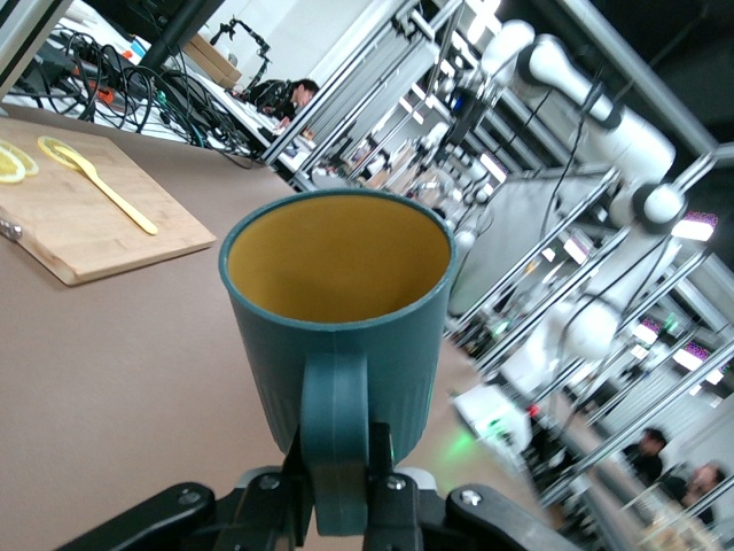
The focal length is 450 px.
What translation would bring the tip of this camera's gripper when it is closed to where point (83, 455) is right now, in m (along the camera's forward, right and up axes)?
(0.144, -0.191, -0.060)

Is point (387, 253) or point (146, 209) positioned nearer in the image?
point (387, 253)

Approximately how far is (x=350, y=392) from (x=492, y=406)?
3.297 feet

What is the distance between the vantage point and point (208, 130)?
1.333 m

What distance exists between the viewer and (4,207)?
41.1 cm

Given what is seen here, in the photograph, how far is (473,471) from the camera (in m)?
0.868

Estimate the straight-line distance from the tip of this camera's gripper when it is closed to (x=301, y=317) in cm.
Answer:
5.7

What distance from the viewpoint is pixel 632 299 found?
102.6 cm

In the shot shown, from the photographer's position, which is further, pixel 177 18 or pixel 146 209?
pixel 177 18

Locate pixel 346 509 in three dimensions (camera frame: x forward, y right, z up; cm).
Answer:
(13.1, -0.7, -6.8)

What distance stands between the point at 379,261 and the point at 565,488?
1099 millimetres

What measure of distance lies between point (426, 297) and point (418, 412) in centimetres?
5.2

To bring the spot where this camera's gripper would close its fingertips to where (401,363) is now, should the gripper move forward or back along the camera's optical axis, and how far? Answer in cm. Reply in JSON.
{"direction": "back", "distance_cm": 2.9}

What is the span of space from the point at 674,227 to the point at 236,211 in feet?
3.039

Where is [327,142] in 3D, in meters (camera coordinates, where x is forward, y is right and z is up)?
(2.118, -0.206, 0.655)

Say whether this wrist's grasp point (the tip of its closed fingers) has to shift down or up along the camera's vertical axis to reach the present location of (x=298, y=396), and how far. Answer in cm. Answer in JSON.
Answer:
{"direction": "up", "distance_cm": 2.6}

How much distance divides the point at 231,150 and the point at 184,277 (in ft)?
3.202

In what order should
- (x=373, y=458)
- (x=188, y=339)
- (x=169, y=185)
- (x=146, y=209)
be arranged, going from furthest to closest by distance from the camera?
(x=169, y=185) > (x=146, y=209) > (x=188, y=339) > (x=373, y=458)

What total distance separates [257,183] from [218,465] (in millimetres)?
1096

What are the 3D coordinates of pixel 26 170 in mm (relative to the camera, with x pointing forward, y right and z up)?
(474, -370, 118)

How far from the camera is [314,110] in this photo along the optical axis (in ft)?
5.547

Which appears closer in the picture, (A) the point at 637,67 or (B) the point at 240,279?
(B) the point at 240,279

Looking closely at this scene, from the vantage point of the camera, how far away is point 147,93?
1.019 meters

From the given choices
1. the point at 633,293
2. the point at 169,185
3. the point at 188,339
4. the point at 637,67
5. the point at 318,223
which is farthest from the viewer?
the point at 637,67

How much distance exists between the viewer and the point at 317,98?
1666 millimetres

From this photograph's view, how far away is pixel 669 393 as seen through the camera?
118.2cm

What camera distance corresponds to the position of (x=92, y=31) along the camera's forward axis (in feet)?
3.865
